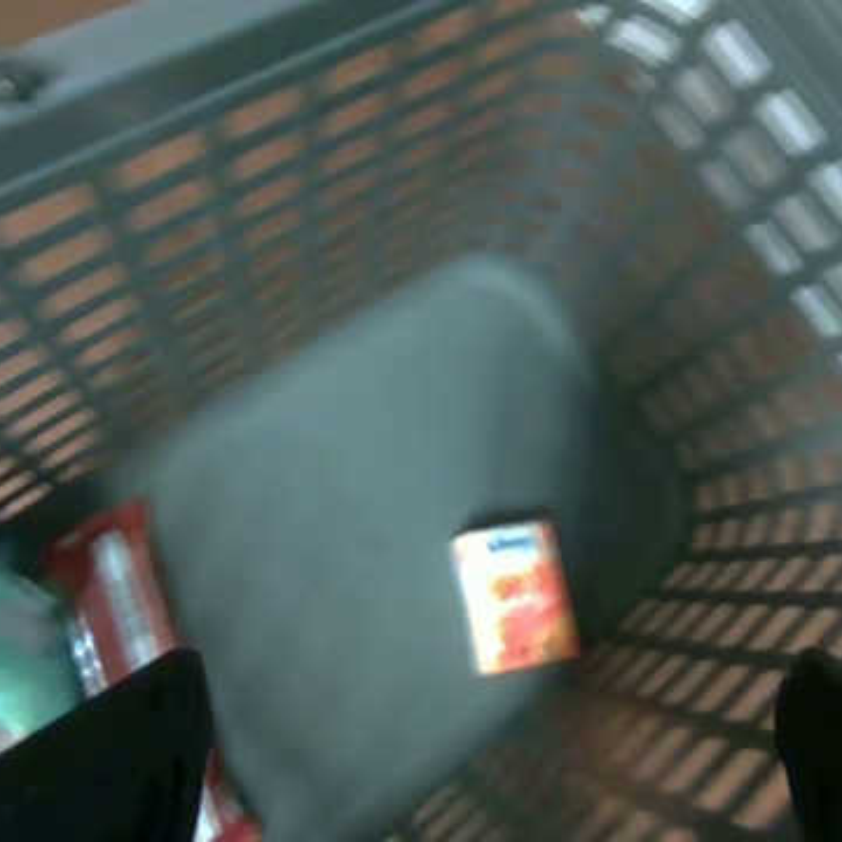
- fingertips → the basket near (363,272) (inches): 12.6
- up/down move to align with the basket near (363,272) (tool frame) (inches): 1.2 down
